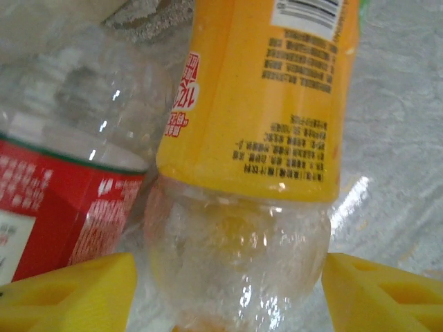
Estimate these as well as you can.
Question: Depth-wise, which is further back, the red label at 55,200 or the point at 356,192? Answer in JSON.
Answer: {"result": "point at 356,192"}

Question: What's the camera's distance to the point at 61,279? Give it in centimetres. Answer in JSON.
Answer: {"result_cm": 7.1}

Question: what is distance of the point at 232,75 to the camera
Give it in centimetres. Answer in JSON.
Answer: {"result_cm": 7.0}

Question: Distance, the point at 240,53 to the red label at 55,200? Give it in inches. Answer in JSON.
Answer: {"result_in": 2.4}

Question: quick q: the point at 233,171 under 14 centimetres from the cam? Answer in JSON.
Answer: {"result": true}

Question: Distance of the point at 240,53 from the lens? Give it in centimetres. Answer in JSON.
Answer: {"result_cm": 6.9}

